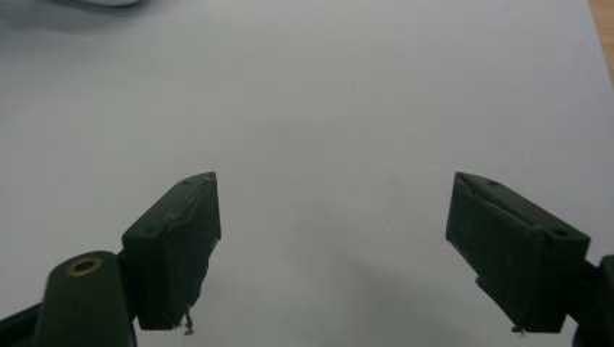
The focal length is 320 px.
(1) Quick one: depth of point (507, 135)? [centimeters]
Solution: 18.0 centimeters.
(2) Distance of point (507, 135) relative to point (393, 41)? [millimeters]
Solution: 104 millimeters.
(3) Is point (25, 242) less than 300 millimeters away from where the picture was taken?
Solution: Yes.
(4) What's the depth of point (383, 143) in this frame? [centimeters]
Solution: 17.6 centimeters.
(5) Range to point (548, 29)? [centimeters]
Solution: 24.1 centimeters.
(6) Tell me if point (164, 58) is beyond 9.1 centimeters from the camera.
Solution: Yes.
